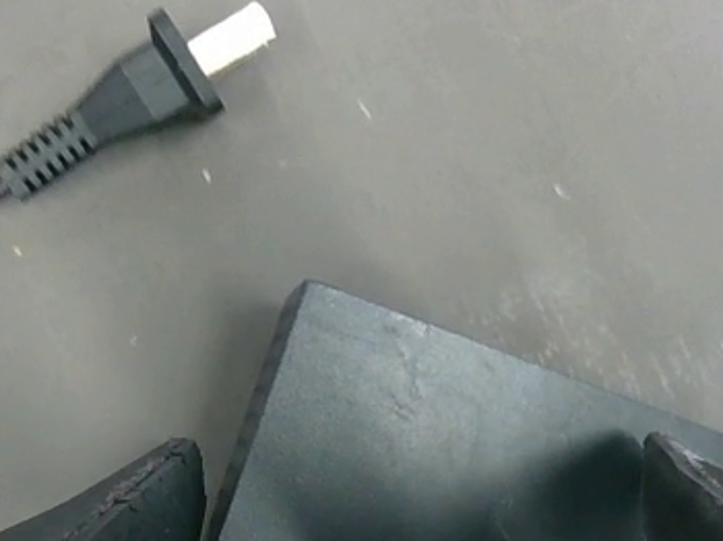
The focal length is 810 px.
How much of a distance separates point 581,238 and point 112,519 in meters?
0.120

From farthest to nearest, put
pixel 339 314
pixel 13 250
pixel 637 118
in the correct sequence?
pixel 637 118, pixel 13 250, pixel 339 314

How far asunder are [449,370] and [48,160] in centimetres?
8.2

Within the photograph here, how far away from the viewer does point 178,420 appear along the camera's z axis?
162mm

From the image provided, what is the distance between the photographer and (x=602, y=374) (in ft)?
0.581

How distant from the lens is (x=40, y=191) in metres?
0.167

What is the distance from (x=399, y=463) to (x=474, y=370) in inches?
0.87

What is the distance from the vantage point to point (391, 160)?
0.180 metres

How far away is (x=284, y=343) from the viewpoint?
0.140 metres

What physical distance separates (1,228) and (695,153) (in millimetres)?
154

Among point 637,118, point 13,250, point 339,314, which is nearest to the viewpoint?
point 339,314

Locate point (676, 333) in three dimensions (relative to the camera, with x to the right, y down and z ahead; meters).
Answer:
(0.073, 0.015, 0.182)

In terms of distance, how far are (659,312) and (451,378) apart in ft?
0.213

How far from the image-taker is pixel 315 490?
136 millimetres

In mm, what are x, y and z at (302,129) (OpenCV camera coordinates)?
(-12, -30, 178)

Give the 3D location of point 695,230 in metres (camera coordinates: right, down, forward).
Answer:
(0.079, -0.010, 0.187)

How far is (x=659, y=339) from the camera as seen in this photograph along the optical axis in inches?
7.12

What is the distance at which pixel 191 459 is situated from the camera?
139mm

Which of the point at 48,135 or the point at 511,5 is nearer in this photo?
the point at 48,135

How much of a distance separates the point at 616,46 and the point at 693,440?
95 mm

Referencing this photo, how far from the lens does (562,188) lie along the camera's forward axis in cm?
18.4

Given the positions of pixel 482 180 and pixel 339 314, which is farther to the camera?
pixel 482 180

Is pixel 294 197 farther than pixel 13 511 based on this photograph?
Yes
